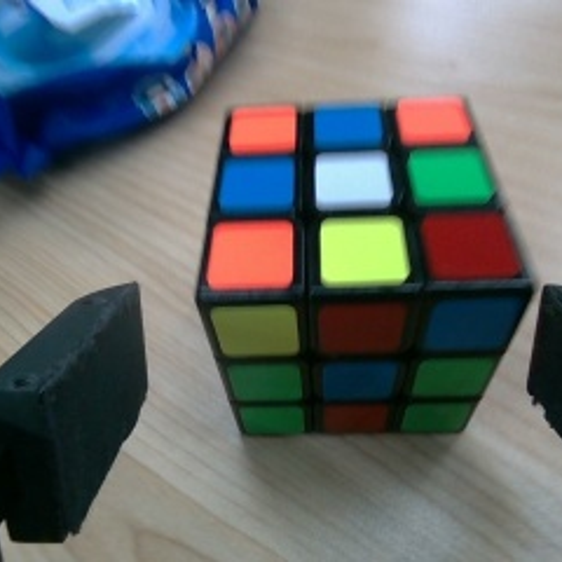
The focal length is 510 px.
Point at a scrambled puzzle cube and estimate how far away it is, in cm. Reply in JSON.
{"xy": [364, 279], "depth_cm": 8.6}
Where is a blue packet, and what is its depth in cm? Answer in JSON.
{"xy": [12, 80], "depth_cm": 20.1}
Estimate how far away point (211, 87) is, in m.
0.259
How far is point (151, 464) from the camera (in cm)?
13.4
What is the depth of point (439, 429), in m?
0.131
